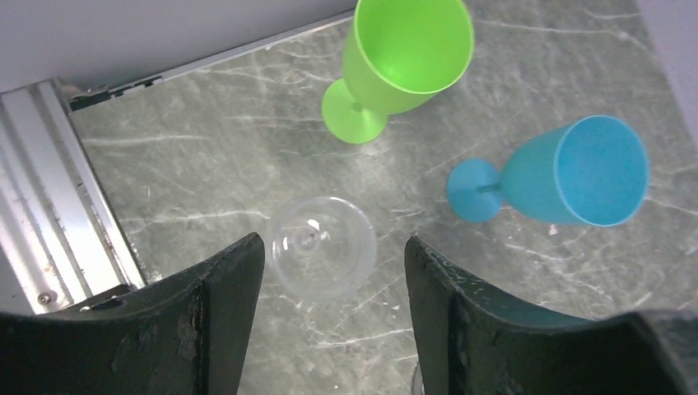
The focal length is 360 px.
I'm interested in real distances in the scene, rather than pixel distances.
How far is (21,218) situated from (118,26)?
0.189 metres

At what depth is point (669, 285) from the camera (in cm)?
47.1

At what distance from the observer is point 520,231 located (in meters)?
0.425

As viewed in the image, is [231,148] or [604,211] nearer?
[604,211]

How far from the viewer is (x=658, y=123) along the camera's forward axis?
486mm

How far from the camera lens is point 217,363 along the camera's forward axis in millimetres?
97

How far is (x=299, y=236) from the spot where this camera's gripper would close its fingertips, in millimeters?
220

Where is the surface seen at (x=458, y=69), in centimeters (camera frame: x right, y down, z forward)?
(7.4, -8.7, 23.6)

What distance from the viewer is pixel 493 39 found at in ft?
1.426

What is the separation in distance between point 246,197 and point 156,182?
85 millimetres

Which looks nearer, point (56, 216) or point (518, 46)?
point (56, 216)

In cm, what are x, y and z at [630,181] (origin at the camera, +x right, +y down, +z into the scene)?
(21.5, -1.4, 26.8)

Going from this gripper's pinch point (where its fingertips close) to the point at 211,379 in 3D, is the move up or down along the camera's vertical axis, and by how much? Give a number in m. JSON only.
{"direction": "down", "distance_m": 0.030}

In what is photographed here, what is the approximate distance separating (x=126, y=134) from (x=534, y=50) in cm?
48.0

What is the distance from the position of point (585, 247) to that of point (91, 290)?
1.800ft

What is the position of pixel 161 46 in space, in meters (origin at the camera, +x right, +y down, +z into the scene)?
(-0.177, -0.145, 0.334)

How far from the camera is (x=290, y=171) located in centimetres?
36.9

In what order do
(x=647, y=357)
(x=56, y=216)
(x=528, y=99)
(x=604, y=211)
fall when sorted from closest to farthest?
(x=647, y=357), (x=604, y=211), (x=56, y=216), (x=528, y=99)

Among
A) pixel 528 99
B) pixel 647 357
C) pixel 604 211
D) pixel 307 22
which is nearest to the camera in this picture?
pixel 647 357

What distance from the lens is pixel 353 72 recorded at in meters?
0.250

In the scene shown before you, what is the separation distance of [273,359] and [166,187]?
0.654 ft

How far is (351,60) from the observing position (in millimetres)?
244

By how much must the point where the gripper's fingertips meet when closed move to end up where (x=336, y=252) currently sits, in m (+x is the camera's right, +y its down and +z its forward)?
(-0.006, 0.037, 0.222)

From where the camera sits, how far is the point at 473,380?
0.227 ft

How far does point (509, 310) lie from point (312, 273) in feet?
0.997

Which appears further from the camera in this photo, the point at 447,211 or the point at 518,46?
the point at 518,46

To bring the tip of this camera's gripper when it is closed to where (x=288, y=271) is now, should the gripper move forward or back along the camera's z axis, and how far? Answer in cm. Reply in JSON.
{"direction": "forward", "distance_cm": 21.0}
